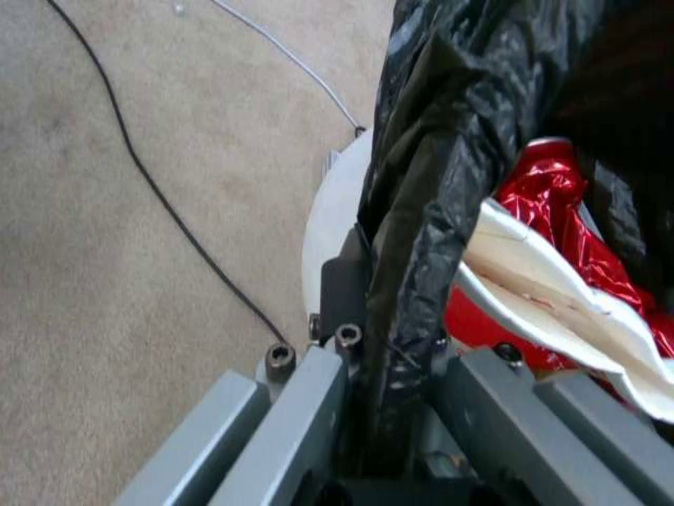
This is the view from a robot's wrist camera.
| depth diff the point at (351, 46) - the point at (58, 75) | 52.3 centimeters |
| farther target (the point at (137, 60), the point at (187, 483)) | the point at (137, 60) |
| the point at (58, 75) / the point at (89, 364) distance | 35.6 centimeters |
